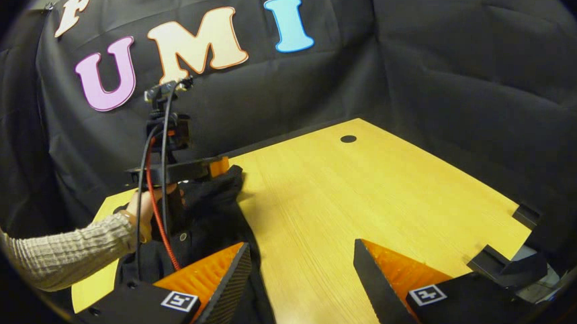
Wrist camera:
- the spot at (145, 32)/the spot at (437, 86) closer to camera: The spot at (145, 32)
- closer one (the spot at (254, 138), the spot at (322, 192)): The spot at (322, 192)
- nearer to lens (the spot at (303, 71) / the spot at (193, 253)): The spot at (193, 253)
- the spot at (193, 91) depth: 29.3 inches
